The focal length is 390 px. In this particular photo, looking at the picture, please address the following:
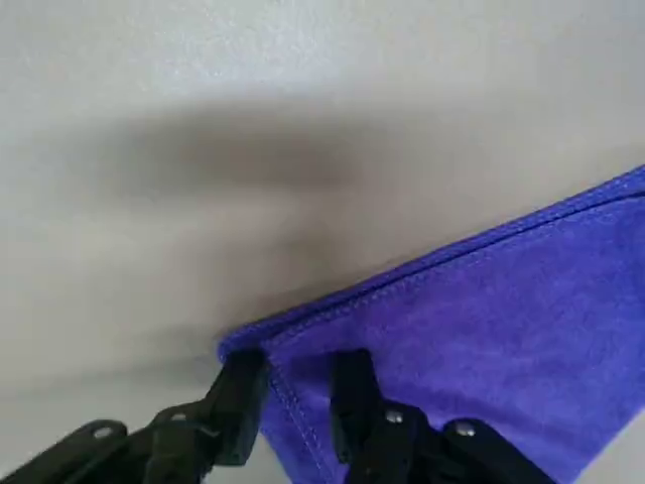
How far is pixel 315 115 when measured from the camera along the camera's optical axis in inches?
5.31

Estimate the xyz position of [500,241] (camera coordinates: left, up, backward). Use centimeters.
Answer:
(-7.1, 0.2, -15.7)

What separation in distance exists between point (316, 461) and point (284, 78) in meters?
0.172

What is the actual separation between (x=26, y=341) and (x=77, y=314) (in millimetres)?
25

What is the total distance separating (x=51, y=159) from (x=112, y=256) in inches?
1.52

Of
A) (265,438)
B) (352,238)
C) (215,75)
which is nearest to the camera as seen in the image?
(215,75)

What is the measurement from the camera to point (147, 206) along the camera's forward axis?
140 mm

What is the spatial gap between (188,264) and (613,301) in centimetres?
18.4

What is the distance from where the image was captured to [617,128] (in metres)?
0.147

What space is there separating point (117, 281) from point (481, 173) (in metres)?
0.146

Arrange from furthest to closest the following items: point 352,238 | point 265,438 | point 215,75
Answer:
point 265,438 → point 352,238 → point 215,75

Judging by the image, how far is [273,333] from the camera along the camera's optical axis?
162 mm

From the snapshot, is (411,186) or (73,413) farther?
(73,413)

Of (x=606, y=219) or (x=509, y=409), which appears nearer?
(x=606, y=219)

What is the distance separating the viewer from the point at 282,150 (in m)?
0.138

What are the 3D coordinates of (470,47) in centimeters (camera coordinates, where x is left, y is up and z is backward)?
(-4.9, 6.7, -13.2)

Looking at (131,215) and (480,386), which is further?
(480,386)

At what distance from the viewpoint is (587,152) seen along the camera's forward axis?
149 mm

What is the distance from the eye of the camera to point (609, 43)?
0.135 metres

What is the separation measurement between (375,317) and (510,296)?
2.34 inches

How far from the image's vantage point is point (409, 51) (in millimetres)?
130

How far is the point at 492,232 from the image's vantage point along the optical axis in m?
0.157

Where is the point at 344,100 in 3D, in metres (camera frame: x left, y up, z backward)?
(-0.006, 0.050, -0.134)
